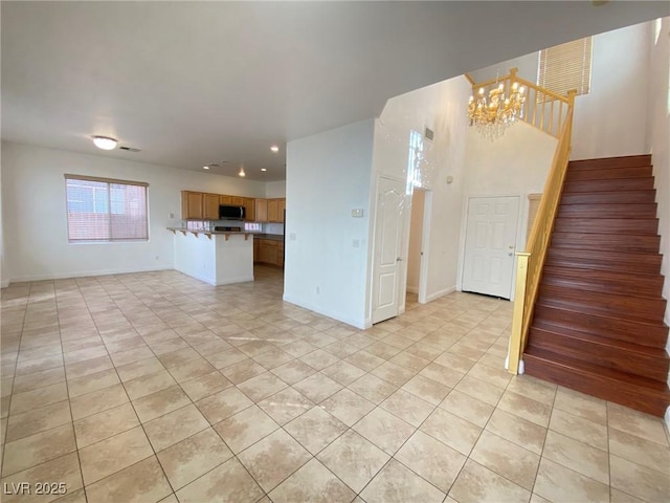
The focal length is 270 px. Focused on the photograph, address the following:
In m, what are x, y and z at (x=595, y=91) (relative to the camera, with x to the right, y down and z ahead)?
(4.91, -3.01, 5.18)

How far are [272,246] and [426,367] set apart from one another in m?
6.74

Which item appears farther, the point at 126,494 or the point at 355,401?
the point at 355,401

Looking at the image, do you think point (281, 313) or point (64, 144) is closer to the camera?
point (281, 313)

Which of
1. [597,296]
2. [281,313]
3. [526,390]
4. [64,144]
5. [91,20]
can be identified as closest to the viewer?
[91,20]

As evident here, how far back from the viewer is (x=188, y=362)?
2744 mm

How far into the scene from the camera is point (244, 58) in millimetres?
2285

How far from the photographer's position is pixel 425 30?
6.22 feet

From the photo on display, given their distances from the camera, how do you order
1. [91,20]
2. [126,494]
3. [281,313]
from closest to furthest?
[126,494], [91,20], [281,313]

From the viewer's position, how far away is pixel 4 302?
167 inches

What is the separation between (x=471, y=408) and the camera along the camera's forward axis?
2.20 m

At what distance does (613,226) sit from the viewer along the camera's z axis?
3.49 m

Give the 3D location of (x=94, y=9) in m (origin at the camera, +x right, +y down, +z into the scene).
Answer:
(-1.58, -1.59, 1.81)

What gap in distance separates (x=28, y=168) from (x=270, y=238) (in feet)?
17.7

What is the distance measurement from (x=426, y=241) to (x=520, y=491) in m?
3.78

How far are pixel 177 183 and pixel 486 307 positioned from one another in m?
7.90

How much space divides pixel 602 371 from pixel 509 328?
4.74 ft

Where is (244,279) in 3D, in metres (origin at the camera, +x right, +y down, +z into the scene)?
(-2.09, 0.64, 6.33)

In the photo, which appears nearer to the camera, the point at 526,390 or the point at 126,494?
the point at 126,494

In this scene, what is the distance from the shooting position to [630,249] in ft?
10.5

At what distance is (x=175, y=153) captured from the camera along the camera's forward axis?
5.67 meters

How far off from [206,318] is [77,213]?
187 inches

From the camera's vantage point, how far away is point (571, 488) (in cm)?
153
